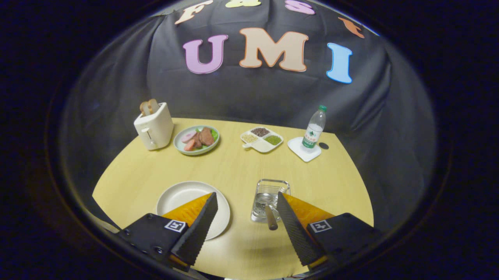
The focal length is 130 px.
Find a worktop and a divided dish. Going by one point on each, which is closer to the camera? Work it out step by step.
Worktop: at (234, 163), depth ≈ 44.9 cm
Divided dish: at (261, 140), depth ≈ 54.5 cm
Comparison: 44.9 < 54.5
Closer: worktop
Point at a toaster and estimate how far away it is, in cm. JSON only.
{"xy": [153, 126], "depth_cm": 40.2}
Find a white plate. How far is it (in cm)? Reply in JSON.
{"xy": [183, 198], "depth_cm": 30.3}
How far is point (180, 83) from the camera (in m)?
0.618
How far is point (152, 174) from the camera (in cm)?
36.8
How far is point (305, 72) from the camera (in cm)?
49.2
